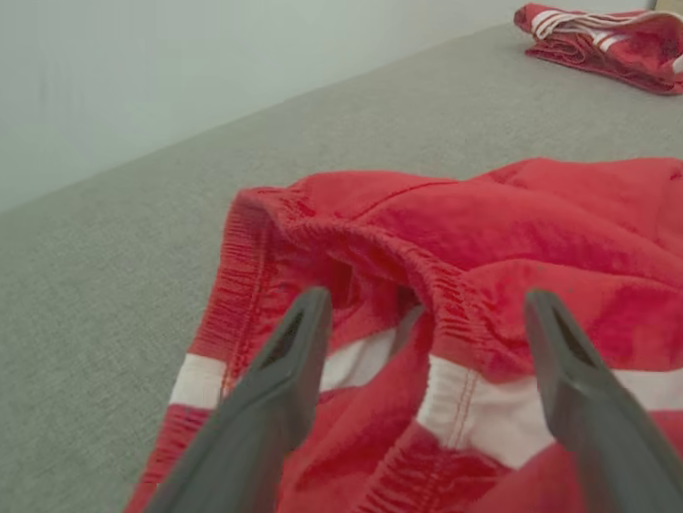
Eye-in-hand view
What's the camera's distance to the surface at (45,234), in centimetres? Number only.
27.2
Give me the range from the camera to the surface at (127,3). Answer in centimetres. Number only.
45.7
the surface at (269,176) further from lens than the surface at (71,355)
yes
Can you tell me which is farther away, the surface at (360,97) or the surface at (645,466)?
surface at (360,97)
How much distance separates the camera from the surface at (402,32), in centimetres? Number only.
67.3
Say how far the surface at (45,234) is from the surface at (645,466). Answer in centimetres. Number only.
29.1
